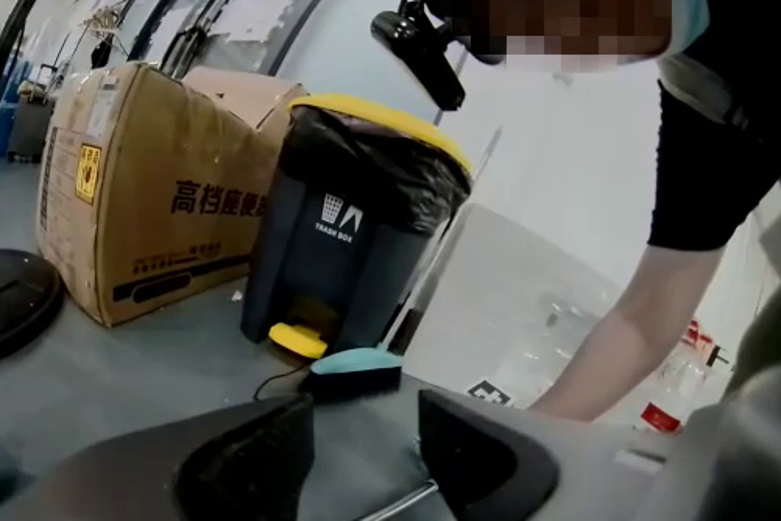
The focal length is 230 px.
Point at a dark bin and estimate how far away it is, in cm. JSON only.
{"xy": [368, 180], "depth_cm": 37.6}
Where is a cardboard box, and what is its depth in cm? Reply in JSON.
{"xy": [164, 209], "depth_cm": 38.6}
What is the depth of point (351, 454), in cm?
35.0
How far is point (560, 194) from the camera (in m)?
0.67
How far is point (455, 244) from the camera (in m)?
0.56
